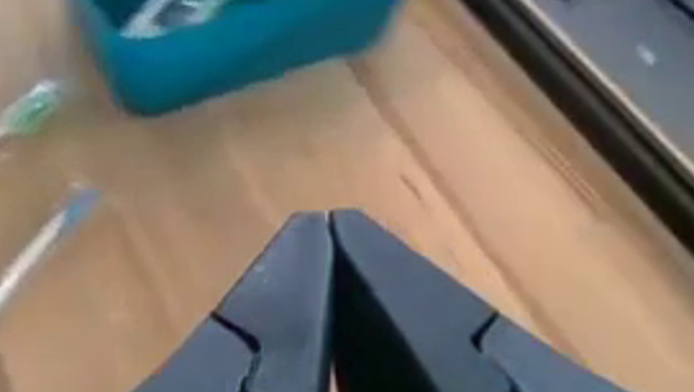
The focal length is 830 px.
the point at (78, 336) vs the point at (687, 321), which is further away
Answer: the point at (687, 321)
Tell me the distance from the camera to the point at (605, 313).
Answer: ~41.0 cm
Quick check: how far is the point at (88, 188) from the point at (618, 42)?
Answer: ~159.9 cm
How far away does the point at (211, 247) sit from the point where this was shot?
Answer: ~39.4 cm
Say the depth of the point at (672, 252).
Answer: ~43.7 cm
